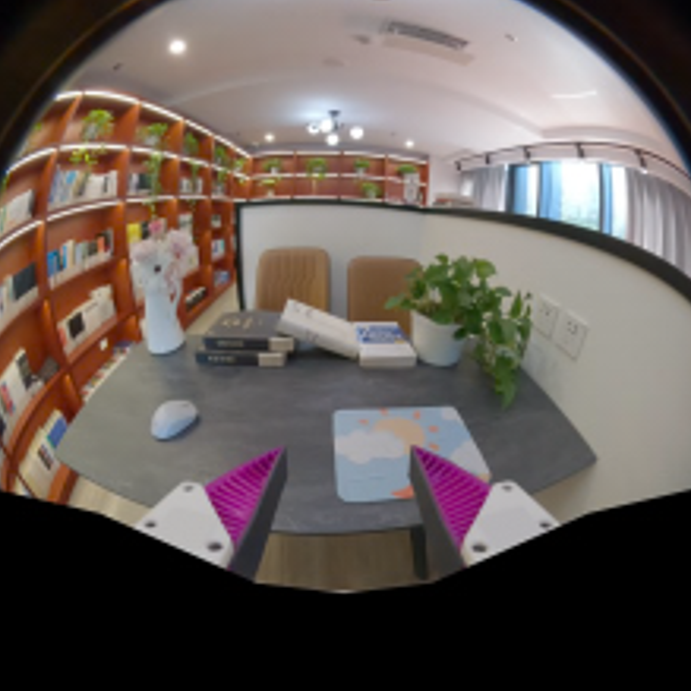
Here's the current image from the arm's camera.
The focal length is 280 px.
**Question:** The leafy potted plant seen at (x=465, y=304) — depth? I need it in centimeters.
**Answer:** 52.3 cm

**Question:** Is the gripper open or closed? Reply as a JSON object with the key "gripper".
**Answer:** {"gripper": "open"}

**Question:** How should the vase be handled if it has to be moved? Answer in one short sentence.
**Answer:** Grip its body gently and keep it upright so the flowers don't fall out.

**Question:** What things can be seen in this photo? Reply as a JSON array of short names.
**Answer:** ["table", "computer mouse", "mouse pad", "books", "white vase with pink flowers", "potted plants", "chairs", "bookshelves", "wall sockets", "ceiling lights", "window", "curtains", "gripper fingers"]

**Question:** Would the spot at (x=194, y=222) be farther from the viewpoint than the mouse seen at (x=175, y=418)?
**Answer:** yes

